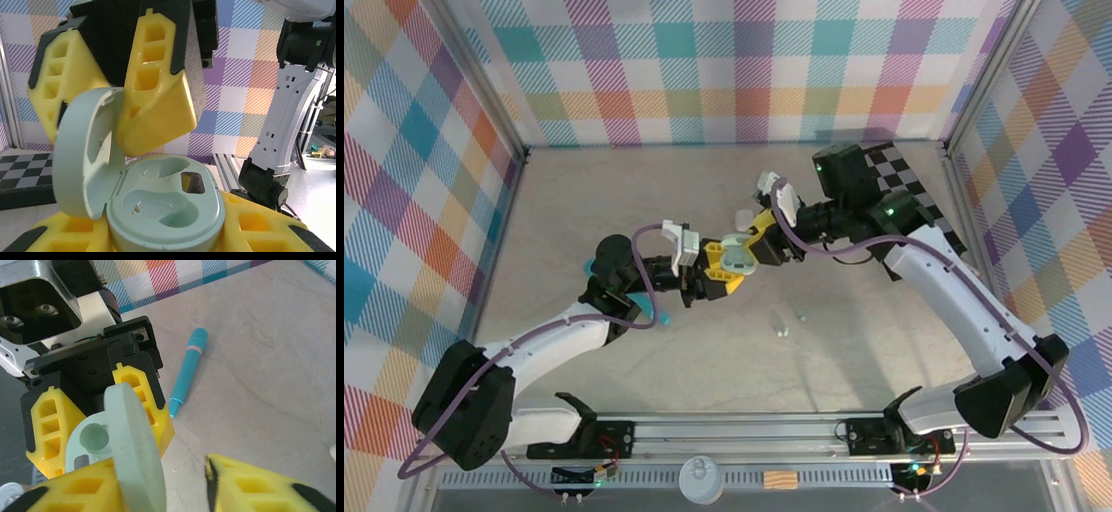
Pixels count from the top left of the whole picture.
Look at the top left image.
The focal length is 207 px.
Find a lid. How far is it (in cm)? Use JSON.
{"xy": [84, 155], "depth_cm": 5.6}
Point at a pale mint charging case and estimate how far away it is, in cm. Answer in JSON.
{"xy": [168, 207], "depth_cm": 7.0}
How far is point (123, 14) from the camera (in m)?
0.119
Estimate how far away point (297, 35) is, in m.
0.344
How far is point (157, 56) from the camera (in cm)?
8.7
